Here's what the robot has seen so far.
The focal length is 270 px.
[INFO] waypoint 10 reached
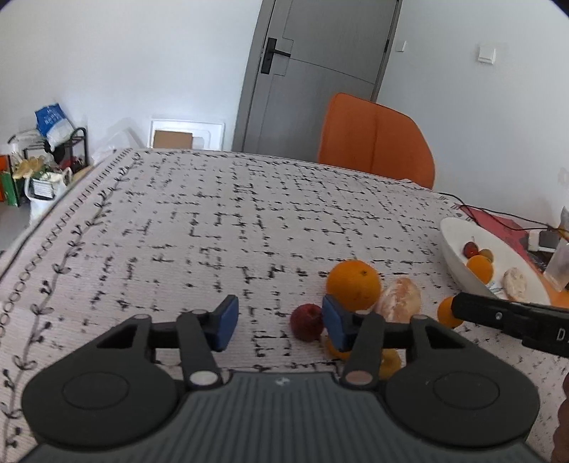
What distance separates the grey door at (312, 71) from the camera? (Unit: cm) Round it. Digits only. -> 138
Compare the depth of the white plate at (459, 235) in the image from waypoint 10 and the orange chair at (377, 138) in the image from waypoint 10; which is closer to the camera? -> white plate
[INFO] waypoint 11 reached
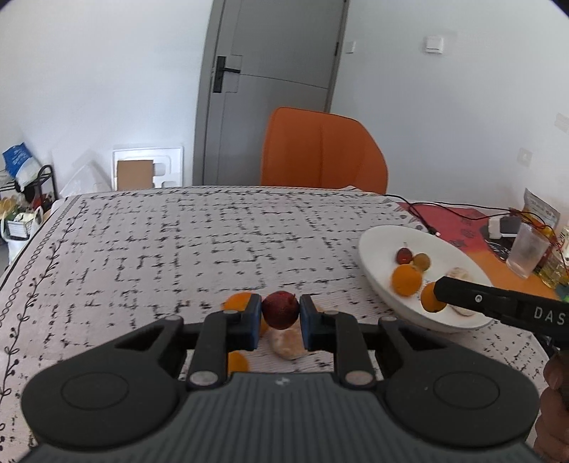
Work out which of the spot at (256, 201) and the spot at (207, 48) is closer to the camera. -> spot at (256, 201)
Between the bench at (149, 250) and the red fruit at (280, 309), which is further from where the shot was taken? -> bench
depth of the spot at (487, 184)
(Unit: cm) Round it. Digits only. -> 71
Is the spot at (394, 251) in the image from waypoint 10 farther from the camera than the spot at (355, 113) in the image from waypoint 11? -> no
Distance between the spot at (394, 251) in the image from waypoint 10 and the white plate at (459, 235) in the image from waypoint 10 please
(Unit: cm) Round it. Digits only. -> 13
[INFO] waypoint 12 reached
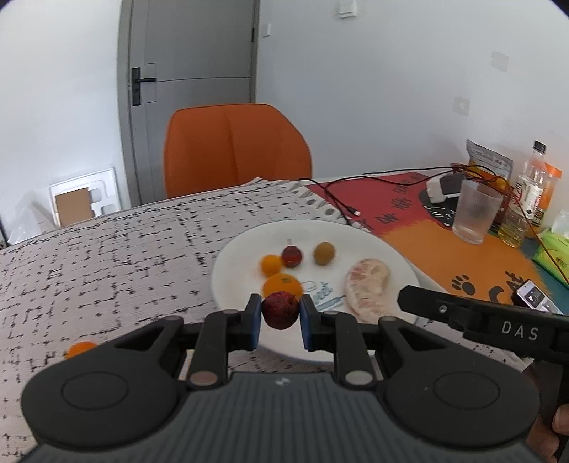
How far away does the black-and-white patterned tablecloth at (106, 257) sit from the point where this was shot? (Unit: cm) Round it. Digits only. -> 30
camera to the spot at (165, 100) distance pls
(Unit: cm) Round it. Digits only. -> 130
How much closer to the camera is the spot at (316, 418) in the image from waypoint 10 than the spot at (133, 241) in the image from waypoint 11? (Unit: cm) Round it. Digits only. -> 25
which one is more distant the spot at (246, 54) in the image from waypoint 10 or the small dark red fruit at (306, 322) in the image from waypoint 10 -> spot at (246, 54) in the image from waypoint 10
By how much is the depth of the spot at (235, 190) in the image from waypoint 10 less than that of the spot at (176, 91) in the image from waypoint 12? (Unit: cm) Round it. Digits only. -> 99
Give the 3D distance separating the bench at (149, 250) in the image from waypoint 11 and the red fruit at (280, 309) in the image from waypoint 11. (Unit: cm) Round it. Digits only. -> 22
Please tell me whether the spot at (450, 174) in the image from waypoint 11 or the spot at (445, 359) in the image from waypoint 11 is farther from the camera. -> spot at (450, 174) in the image from waypoint 11
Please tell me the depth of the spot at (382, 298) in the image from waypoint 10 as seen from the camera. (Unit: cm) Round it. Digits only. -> 19
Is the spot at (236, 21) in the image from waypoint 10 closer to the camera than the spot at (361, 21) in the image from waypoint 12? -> no
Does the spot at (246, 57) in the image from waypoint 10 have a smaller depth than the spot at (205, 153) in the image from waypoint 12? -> no
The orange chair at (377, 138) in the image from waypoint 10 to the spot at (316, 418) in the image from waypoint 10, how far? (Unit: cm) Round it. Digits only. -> 86
